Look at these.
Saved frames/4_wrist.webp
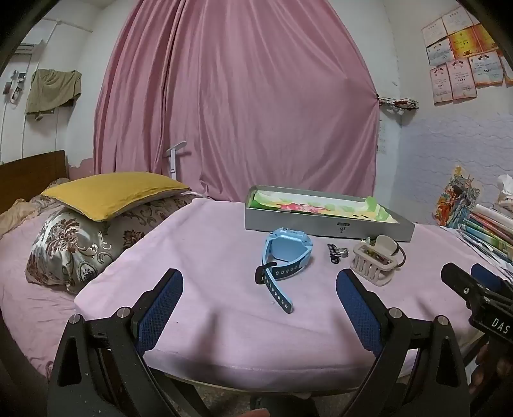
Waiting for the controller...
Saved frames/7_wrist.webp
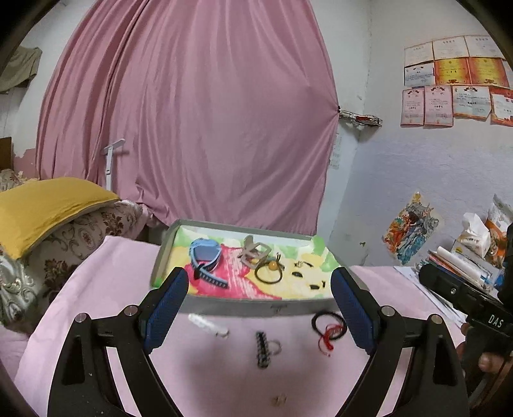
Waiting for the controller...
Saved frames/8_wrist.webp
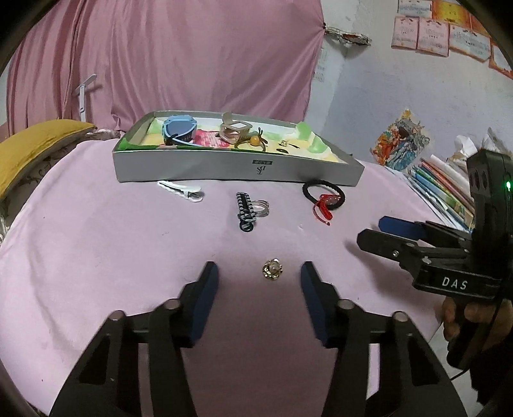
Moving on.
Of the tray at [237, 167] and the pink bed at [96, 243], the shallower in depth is the pink bed.
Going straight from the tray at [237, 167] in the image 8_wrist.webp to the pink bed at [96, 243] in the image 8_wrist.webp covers 6.3 in.
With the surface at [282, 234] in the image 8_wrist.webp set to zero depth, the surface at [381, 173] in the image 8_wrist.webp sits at 9.4 in.
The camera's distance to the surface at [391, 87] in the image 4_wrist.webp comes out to 41.5 in.
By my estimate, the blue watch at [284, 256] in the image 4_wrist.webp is 9.4 in from the camera.
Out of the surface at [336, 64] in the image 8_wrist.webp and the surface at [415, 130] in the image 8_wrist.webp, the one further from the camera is the surface at [336, 64] in the image 8_wrist.webp.
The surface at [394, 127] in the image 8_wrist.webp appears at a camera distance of 31.2 in.
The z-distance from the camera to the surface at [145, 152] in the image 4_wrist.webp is 52.8 in.
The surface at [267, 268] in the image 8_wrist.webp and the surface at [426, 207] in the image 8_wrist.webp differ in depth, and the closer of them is the surface at [267, 268] in the image 8_wrist.webp.
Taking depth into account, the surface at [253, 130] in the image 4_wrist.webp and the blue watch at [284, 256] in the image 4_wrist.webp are 48.3 in apart.
